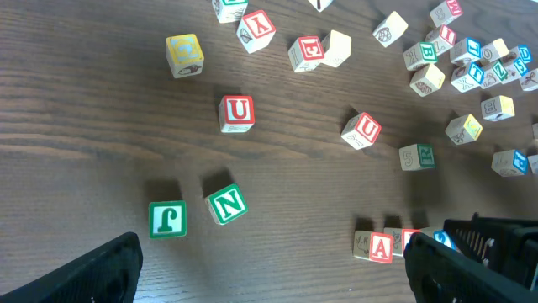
> Which direction should the red-edged block at (382, 241) be nudged, right or left, to bring it sideways toward the green block at (227, 203) in the picture?
left
> If this photo were rotated 180 degrees, which would then sit nearer the top edge, the cube at (256, 29) or the green block at (227, 203)?
the green block
> The red-edged block at (382, 241) would end up on which side, left or right, if the picture were turned through 180°?
left
> If a printer prints this photo starting from its top edge, which of the cube at (256, 29) or the red-edged block at (382, 241) gets printed first?
the cube
